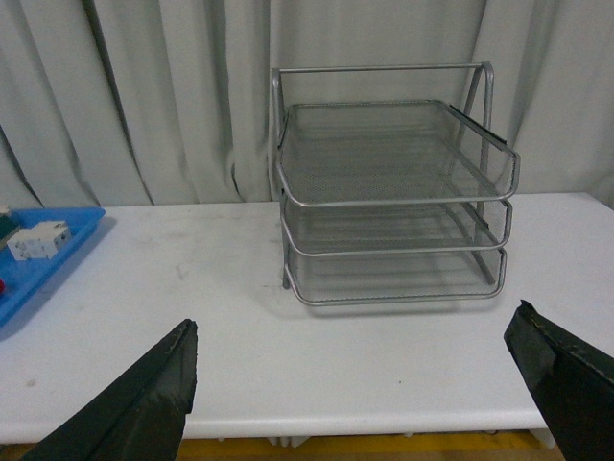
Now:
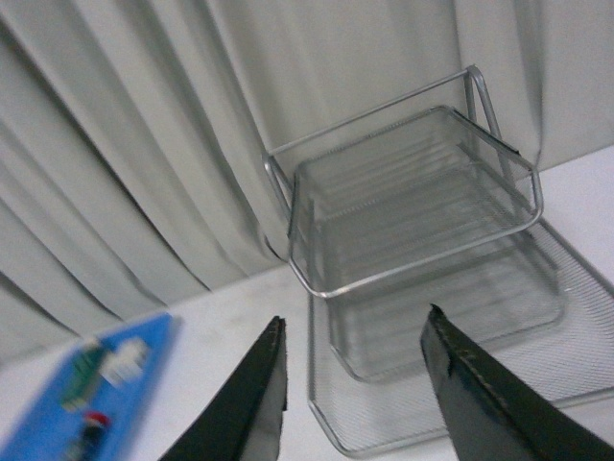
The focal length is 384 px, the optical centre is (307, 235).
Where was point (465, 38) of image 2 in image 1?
[479, 47]
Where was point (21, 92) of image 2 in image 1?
out of view
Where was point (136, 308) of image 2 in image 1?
[62, 195]
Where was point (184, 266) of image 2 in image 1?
[137, 167]
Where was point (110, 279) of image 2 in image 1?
[49, 152]
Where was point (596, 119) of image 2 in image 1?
[552, 163]
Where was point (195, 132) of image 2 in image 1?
[206, 26]
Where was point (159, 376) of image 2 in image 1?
[75, 264]
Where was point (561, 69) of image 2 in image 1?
[542, 108]
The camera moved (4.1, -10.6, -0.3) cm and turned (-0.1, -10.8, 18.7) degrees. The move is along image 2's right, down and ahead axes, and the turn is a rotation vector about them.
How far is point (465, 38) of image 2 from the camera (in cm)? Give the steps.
In image 1: (479, 47)
Lens distortion: small
With the camera's turn undone = (479, 47) rotated by (0.1, 10.8, -18.7) degrees = (494, -33)
Parallax in y = -33 − 38 = -71 px
Pixels from centre = -33 − 235 = -268 px
Depth = (focal length × move down − pixels from centre × move ahead) ÷ parallax = (384 × (-10.6) − (-268) × (-0.3)) ÷ (-71) = (-4070.4 − 80.4) ÷ (-71) = -4150.8 ÷ (-71) = 58.5 cm
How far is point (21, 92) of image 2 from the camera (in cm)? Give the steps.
In image 1: out of view, so can't triangulate
Depth ≈ 56.6 cm
